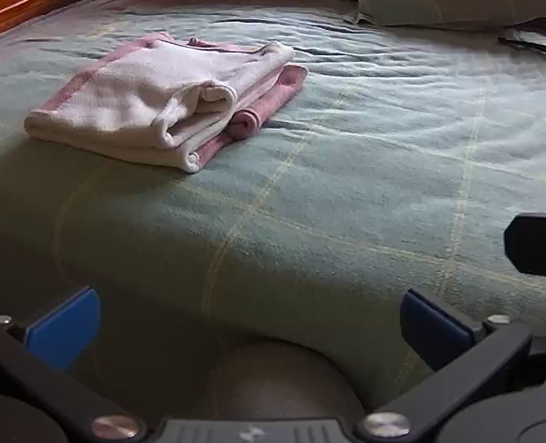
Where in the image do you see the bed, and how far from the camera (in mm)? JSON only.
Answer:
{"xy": [380, 161], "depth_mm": 413}

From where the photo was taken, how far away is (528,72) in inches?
24.27

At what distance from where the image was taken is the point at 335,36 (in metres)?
0.720

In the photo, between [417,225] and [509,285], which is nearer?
[509,285]

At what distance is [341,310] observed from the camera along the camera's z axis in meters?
0.317

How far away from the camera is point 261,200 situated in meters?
0.377

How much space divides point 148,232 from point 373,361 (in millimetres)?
200

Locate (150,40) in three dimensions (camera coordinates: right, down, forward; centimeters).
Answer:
(-16.3, -24.0, 56.8)

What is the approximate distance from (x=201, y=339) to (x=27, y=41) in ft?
2.490

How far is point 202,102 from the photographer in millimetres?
426

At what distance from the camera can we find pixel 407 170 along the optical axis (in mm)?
403

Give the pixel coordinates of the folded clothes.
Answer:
(168,102)

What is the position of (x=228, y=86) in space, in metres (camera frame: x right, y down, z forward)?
(-0.042, -0.128, 0.427)

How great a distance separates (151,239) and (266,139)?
0.158 m

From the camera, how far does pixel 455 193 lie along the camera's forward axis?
375 mm

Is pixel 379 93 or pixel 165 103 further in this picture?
pixel 379 93

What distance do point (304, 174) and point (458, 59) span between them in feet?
1.377

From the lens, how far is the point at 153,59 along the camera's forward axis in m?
0.499

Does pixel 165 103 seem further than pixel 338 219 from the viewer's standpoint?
Yes
